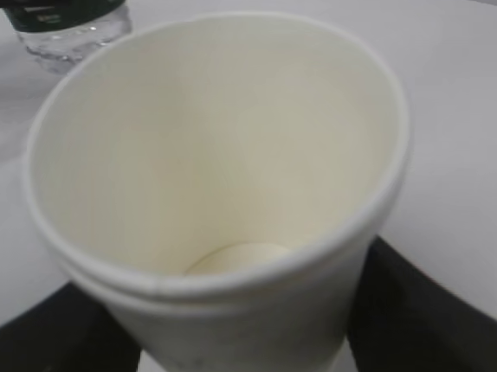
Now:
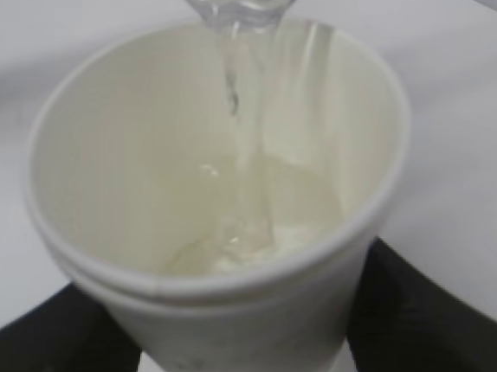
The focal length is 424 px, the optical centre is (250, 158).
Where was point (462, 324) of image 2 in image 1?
on the gripper
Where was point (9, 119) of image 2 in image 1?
out of view
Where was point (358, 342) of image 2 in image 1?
on the gripper
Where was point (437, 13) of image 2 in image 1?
out of view
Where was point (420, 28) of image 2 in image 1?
out of view
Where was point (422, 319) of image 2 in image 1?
on the gripper
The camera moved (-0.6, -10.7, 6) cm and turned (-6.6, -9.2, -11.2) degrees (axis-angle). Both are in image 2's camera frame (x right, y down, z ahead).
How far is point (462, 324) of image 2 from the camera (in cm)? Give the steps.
In image 1: it moves with the camera, so can't triangulate
Estimated depth ≈ 6.9 cm
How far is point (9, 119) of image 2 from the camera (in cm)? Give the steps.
In image 1: out of view, so can't triangulate
Estimated depth ≈ 33.4 cm
